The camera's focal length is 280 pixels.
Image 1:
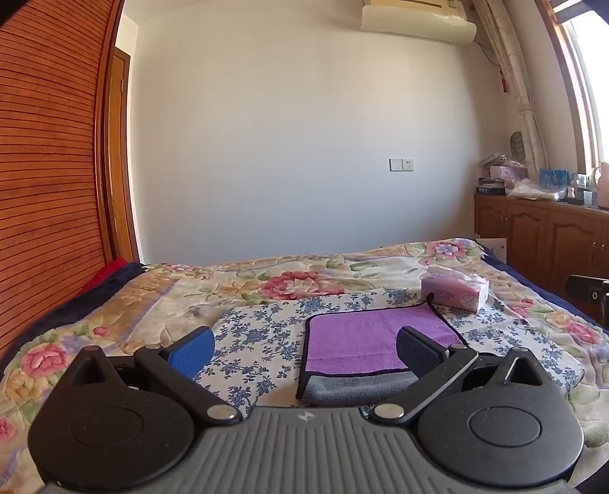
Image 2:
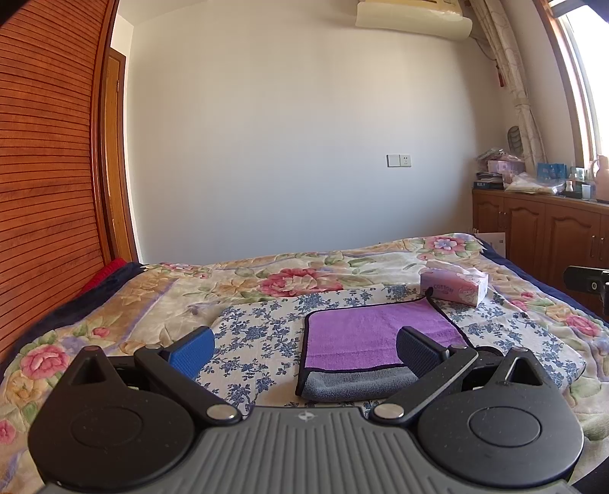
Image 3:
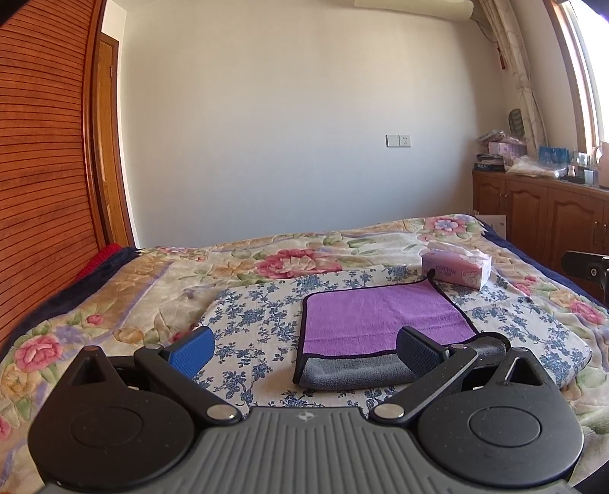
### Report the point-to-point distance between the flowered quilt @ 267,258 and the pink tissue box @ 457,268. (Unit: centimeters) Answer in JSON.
{"estimate_cm": 60.1}

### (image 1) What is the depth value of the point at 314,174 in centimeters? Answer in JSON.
{"estimate_cm": 178.4}

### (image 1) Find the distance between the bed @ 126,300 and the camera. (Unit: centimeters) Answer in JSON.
{"estimate_cm": 70.8}

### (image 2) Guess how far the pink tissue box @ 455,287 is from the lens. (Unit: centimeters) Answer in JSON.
{"estimate_cm": 58.2}

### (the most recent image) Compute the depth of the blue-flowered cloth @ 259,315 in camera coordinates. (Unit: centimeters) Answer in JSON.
{"estimate_cm": 54.6}

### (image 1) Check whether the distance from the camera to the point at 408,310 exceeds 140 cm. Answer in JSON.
{"estimate": false}

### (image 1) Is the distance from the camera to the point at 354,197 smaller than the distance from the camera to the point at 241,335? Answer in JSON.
{"estimate": false}

